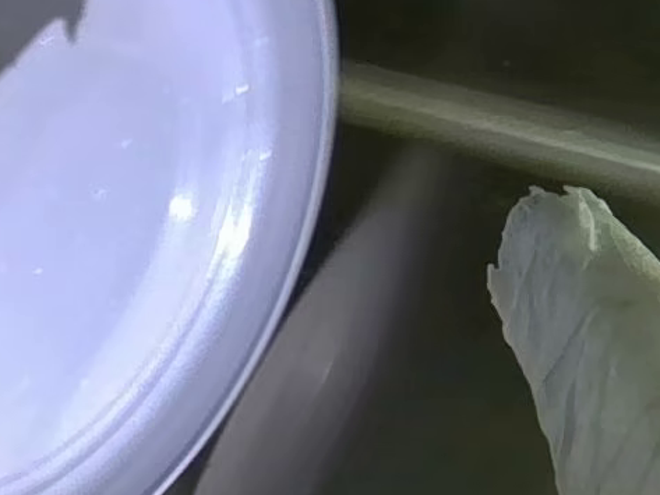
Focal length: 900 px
How far off is the round lilac plate @ (83, 179) from whoever took this picture (centimetres)? Answer in a sentence.
It's roughly 25.3 centimeters from the lens.
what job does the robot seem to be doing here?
Possibly clearing or handling tableware and a crumpled pale item on a dark surface, though the photo doesn't make it certain.
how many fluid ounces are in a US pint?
16 US fluid ounces
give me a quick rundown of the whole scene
A shiny, pale lilac round dish fills the left side, cut off by the frame, with a dark jagged shape at the top left corner. On the right there's a crumpled, whitish paper- or cloth-like thing with a ragged end. The background is dark, with a blurry pale bar across the upper right and a soft grey reflection-like patch in the middle.
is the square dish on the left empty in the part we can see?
It's round, not square; visible part looks empty
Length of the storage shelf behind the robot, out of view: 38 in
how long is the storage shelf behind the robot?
38 in
